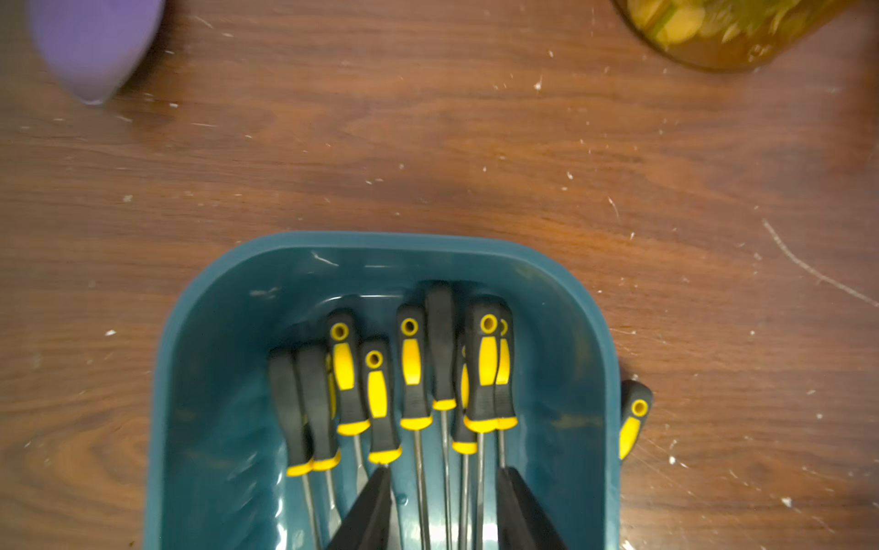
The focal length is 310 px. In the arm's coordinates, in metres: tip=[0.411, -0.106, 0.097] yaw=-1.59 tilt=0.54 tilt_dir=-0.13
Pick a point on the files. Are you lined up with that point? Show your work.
Files: at (414, 372)
Spot straight below the gripper: (432, 412)
Gap right in the picture ≈ -0.008 m
Gap up in the picture ≈ 0.019 m
Picture right, in the arm's axes = (cos(yaw), sin(yaw)) = (cos(-1.59), sin(-1.59)) = (-0.019, -1.000)
Picture up, in the arm's axes = (-sin(yaw), cos(yaw)) = (1.000, -0.019)
Move = gap right × picture right + gap up × picture up = -0.008 × (-0.019, -1.000) + 0.019 × (1.000, -0.019) = (0.019, 0.008) m
Target = tip + move = (0.411, -0.106) + (0.019, 0.008) = (0.430, -0.098) m
Length of the move = √(0.019² + 0.008²) = 0.021 m
Lined up (within 0.02 m)? 0.021 ≥ 0.02, so no
